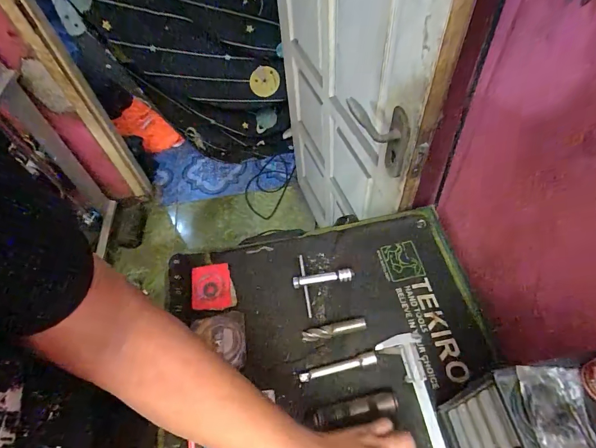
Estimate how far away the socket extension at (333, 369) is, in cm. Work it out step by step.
Edge pixels: (298, 377), (377, 356)
True span across the view ≈ 12.6 cm
Span in pixels = √((377 − 298)² + (377 − 356)²) = 82 px
Focal length ≈ 350 px
Depth = focal length × true span ÷ span in pixels = 350 × 12.6 ÷ 82 = 53.8 cm
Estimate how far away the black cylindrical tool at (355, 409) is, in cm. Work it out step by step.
Edge pixels: (311, 418), (397, 401)
True span across the view ≈ 12.6 cm
Span in pixels = √((397 − 311)² + (418 − 401)²) = 88 px
Depth = focal length × true span ÷ span in pixels = 350 × 12.6 ÷ 88 = 50.1 cm
